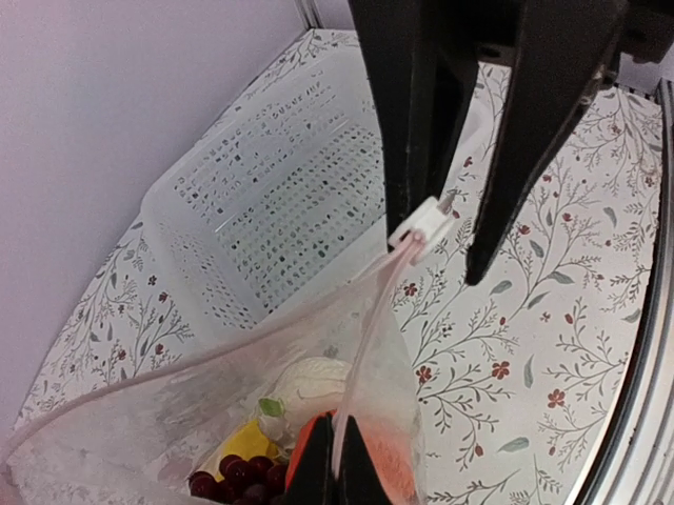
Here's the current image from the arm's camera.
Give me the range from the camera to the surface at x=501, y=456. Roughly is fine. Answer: That's 26cm.
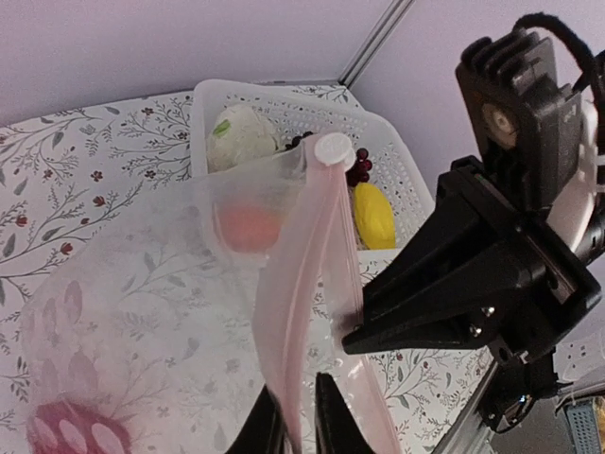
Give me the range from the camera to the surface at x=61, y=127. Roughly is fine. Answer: That's 36cm.
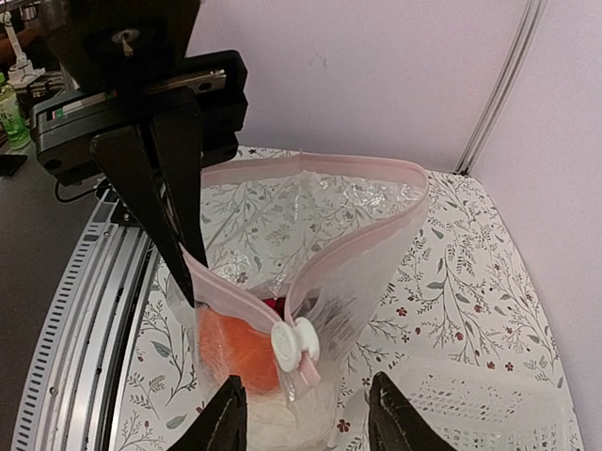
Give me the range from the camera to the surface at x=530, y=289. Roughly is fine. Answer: That's 52cm.
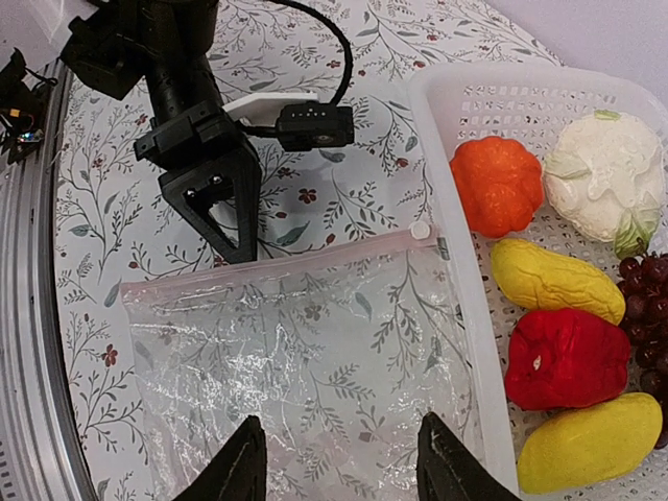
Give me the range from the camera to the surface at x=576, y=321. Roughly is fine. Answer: That's 18cm.
